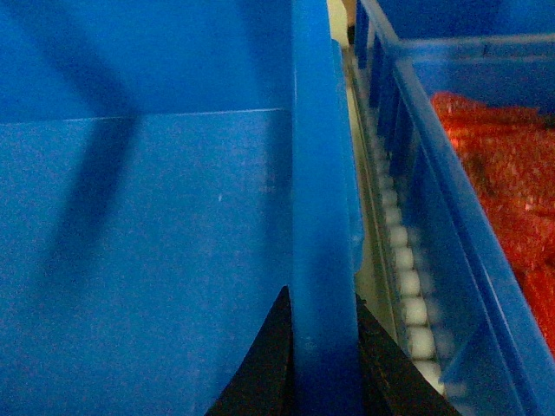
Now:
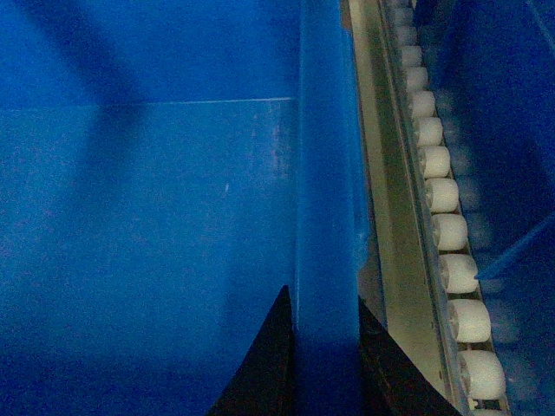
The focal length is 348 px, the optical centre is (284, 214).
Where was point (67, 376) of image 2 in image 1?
out of view
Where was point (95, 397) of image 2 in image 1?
out of view
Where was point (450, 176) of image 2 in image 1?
[417, 297]
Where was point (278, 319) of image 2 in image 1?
on the gripper
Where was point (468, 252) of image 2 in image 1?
[433, 363]
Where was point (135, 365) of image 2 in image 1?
out of view
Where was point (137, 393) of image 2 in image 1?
out of view
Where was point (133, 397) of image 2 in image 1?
out of view
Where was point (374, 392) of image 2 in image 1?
on the gripper
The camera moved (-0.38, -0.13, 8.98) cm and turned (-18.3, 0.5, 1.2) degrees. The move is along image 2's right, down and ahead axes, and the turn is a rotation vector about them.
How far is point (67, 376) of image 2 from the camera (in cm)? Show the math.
In image 1: out of view, so can't triangulate
Depth ≈ 23.3 cm
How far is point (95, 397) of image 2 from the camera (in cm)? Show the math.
In image 1: out of view, so can't triangulate
Depth ≈ 22.5 cm
